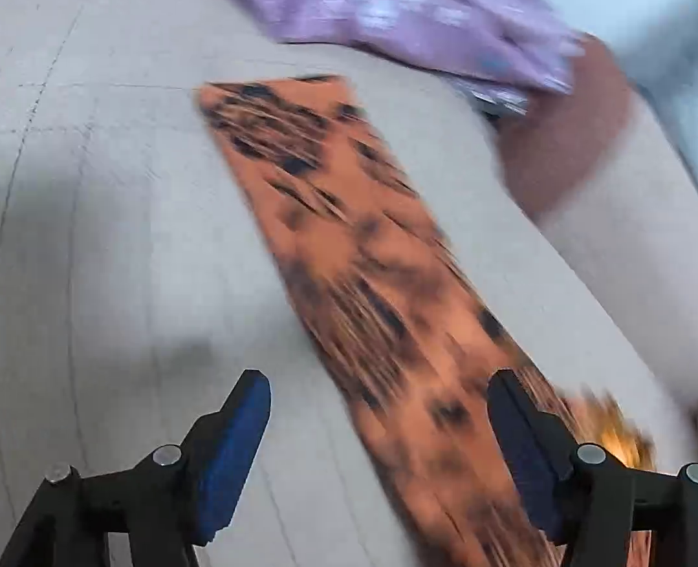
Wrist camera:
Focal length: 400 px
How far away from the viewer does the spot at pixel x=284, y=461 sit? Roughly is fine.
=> 0.16 m
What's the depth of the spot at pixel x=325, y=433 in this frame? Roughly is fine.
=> 0.18 m
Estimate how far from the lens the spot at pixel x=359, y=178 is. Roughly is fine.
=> 0.26 m
